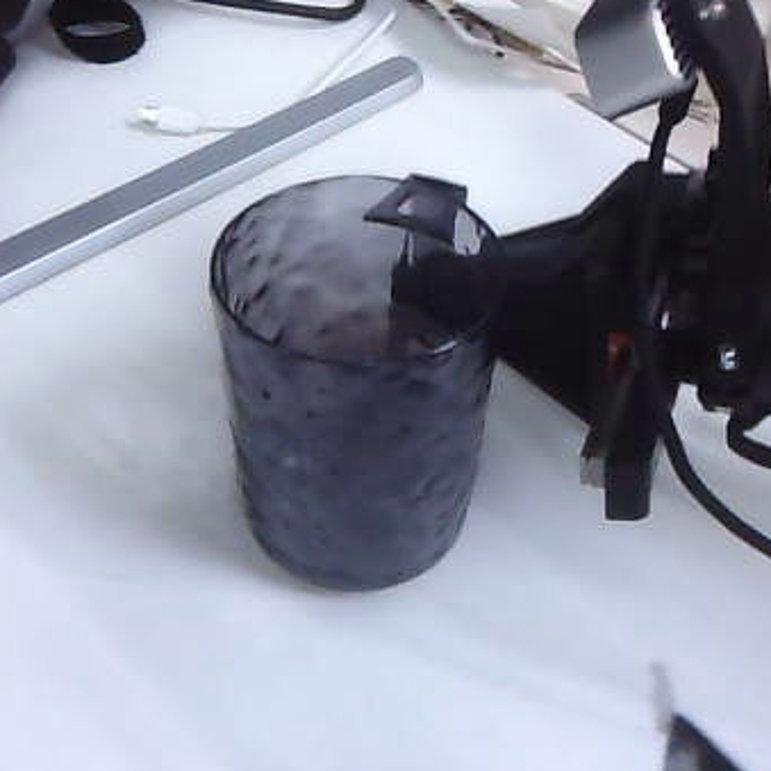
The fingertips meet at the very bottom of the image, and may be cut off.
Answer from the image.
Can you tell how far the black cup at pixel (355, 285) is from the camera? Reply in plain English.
The depth of the black cup at pixel (355, 285) is 27.9 centimetres.
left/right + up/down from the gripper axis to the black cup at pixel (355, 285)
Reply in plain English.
The sideways and vertical offset from the gripper's axis to the black cup at pixel (355, 285) is 0.6 centimetres to the right and 4.1 centimetres down.
